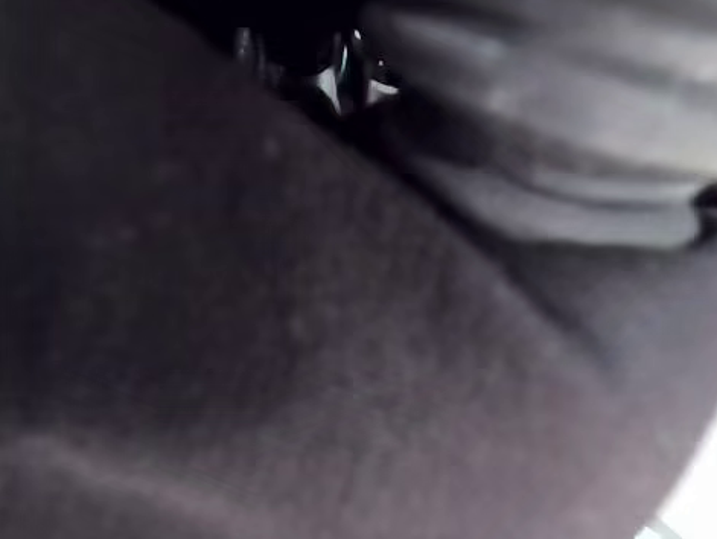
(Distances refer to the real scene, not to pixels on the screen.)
Please determine how far apart the point at (632, 494) and the point at (317, 398) are.
Answer:
48mm
For the log: distance between the point at (328, 309) and the point at (40, 224)?
Answer:
41mm
depth of the point at (40, 224)
Answer:
63mm
Work out how far the point at (632, 494) is from the camera's viewpoint.
Answer:
66mm
The point at (203, 183) is how far from the camera?
Answer:
51mm
I'd like to know the distance between the point at (713, 287) and the point at (203, 183).
Answer:
67mm
In this picture, how far from the camera is the point at (328, 309)?
Answer:
57mm
